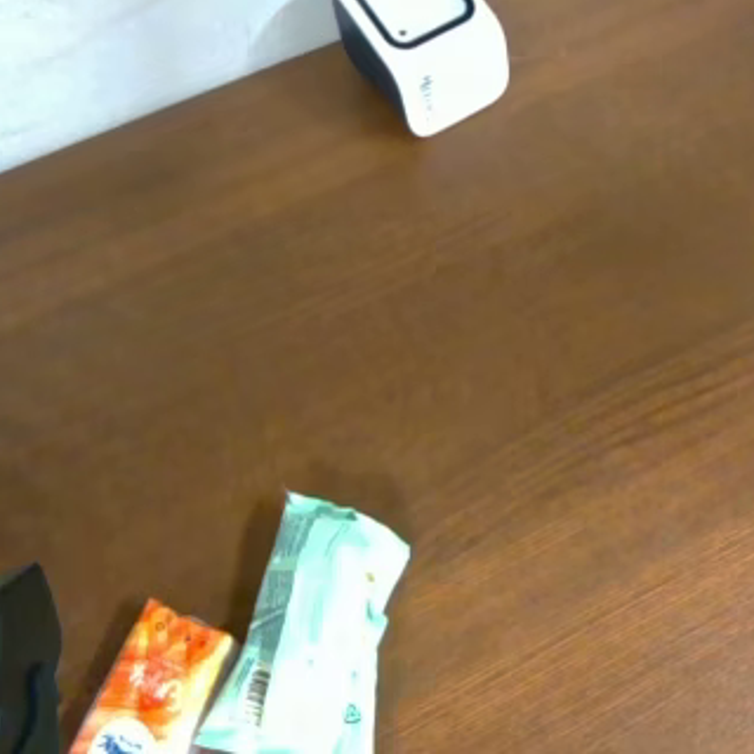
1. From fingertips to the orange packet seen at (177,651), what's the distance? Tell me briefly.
Something like 31.4 cm.
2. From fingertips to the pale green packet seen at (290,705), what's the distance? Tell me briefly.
Something like 28.7 cm.
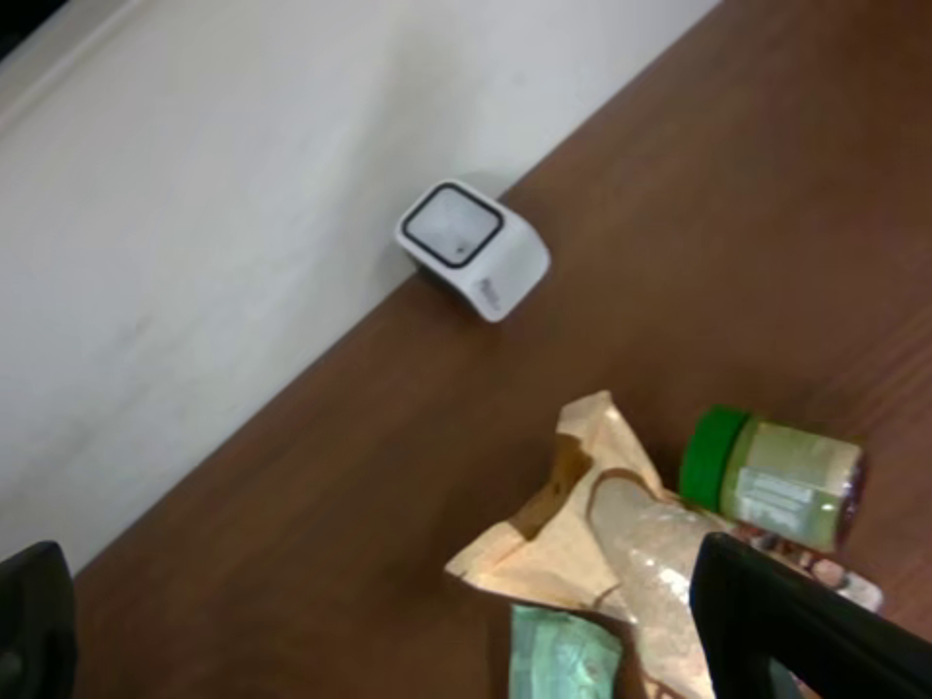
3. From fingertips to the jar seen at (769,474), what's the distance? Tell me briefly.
Something like 33.7 cm.
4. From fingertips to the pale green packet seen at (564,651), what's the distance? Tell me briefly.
Something like 33.3 cm.
